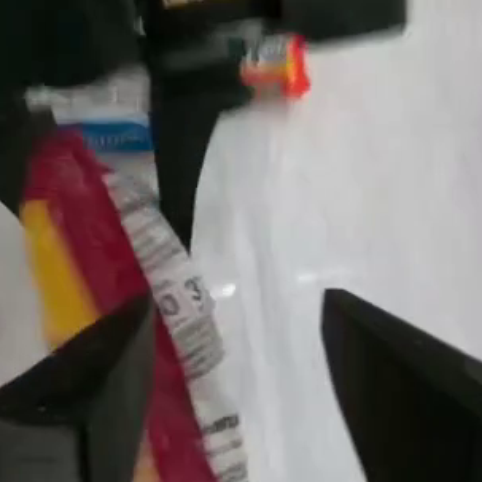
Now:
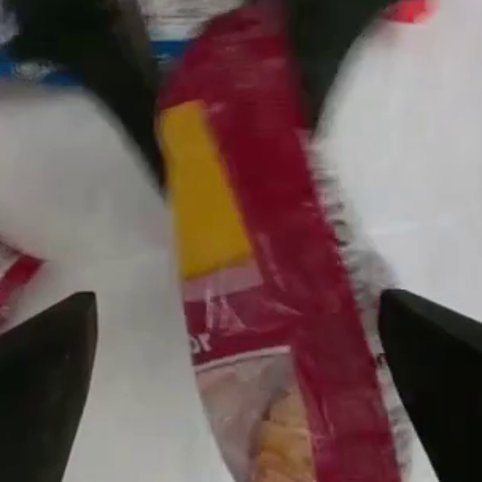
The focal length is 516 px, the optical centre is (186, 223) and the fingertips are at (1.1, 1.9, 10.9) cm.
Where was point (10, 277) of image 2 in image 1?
out of view
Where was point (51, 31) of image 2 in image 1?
out of view
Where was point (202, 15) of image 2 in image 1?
[123, 102]
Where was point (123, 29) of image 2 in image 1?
[21, 134]
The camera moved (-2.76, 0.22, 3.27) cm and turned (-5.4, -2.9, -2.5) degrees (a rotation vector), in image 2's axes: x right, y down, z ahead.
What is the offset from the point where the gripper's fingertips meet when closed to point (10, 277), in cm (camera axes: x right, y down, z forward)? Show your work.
Match in image 1: out of view, so can't triangulate
Depth by eye: about 20.8 cm
Right of the camera = (x - centre x) * depth / focal length = (10 - 186) * 20.8 / 516 = -7.1 cm
Down from the camera = (y - centre y) * depth / focal length = (277 - 223) * 20.8 / 516 = 2.2 cm
Offset = (right, down, depth) - fingertips = (-7.1, 2.2, 20.8) - (1.1, 1.9, 10.9) = (-8.2, 0.3, 9.9) cm
Between the fingers? no
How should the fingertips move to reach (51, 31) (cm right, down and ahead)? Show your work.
Match in image 1: out of view, so can't triangulate
Depth by eye: about 12.1 cm
Right of the camera = (x - centre x) * depth / focal length = (51 - 186) * 12.1 / 516 = -3.2 cm
Down from the camera = (y - centre y) * depth / focal length = (31 - 223) * 12.1 / 516 = -4.5 cm
Offset = (right, down, depth) - fingertips = (-3.2, -4.5, 12.1) - (1.1, 1.9, 10.9) = (-4.3, -6.4, 1.2) cm
Between the fingers? no
